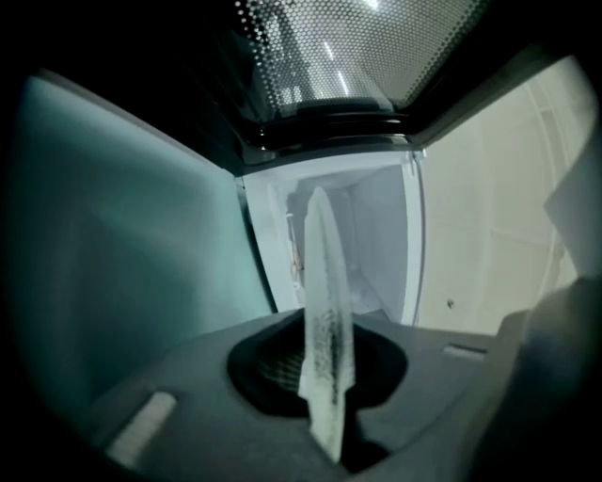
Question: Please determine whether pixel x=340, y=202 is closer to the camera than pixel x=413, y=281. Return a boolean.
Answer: false

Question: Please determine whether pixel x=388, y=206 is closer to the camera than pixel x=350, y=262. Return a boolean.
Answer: true

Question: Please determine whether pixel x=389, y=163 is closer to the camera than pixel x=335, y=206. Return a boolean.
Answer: true

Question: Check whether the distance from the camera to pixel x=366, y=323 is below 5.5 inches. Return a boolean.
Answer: true

